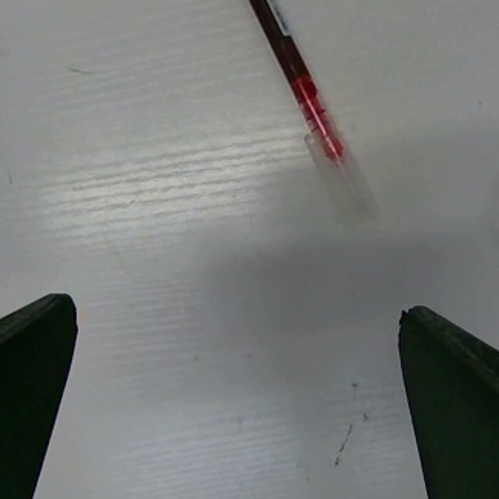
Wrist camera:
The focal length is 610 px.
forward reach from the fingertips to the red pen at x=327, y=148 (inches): 4.5
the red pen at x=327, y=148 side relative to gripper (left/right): right
